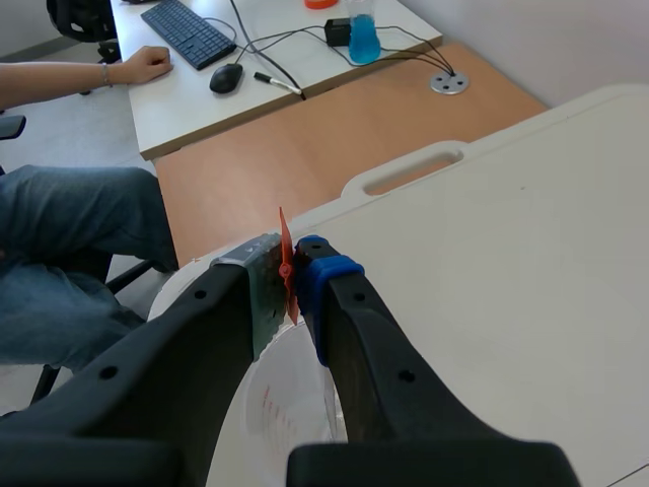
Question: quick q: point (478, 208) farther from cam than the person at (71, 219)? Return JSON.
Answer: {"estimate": false}

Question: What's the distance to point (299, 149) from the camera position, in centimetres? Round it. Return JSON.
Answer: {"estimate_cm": 73}

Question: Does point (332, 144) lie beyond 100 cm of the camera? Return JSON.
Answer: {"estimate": false}

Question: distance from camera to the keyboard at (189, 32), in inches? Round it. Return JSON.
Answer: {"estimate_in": 40}

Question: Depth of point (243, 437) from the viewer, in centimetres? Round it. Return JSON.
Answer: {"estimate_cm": 18}

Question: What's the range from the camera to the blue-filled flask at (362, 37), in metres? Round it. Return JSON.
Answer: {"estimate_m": 0.82}

